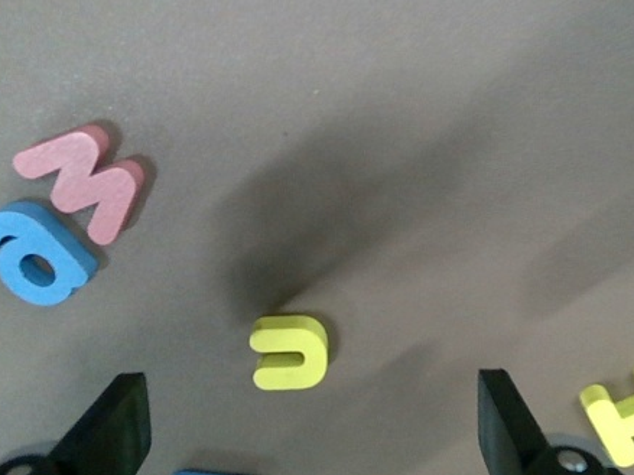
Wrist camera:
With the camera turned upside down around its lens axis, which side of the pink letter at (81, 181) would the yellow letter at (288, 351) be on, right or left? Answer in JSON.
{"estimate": "left"}

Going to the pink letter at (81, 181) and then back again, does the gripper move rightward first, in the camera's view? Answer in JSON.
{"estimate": "no"}

